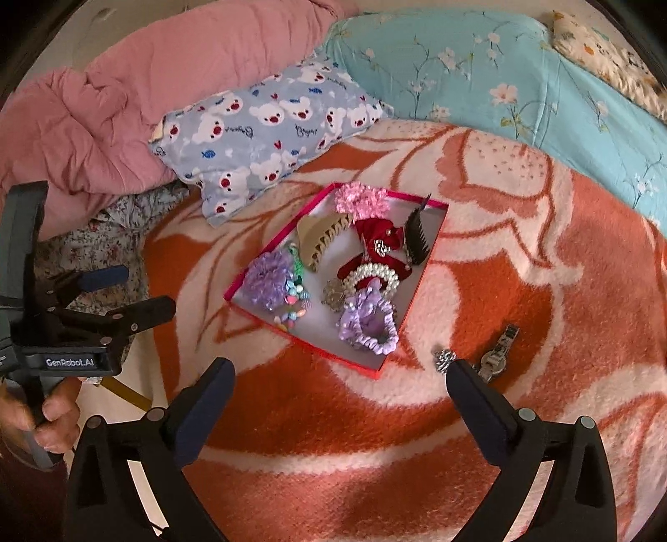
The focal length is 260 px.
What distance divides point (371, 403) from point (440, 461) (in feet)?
0.292

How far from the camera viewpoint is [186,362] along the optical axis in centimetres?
31.8

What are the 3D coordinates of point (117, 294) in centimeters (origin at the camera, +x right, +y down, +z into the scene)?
(-61.2, 2.4, 51.5)

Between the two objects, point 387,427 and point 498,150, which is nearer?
point 387,427

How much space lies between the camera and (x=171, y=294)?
1.242 ft

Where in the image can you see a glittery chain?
(444, 358)

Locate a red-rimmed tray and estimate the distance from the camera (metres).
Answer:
[300, 339], 0.256 metres

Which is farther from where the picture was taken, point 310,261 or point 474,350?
point 310,261

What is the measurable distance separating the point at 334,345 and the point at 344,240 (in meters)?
0.165

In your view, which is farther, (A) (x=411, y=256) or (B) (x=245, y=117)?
(B) (x=245, y=117)

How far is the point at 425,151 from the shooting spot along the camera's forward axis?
483 mm

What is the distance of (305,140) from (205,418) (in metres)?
0.565

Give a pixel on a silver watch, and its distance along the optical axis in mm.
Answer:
(496, 355), 237 mm

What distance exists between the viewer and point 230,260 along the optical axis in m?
0.384

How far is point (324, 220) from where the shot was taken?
0.368m

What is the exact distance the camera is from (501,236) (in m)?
0.335

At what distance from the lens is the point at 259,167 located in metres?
0.471

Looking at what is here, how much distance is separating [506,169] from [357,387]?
487 mm

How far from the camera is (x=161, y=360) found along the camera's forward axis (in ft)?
1.146

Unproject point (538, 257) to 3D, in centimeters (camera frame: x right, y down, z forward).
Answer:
(30.9, -4.5, 30.9)
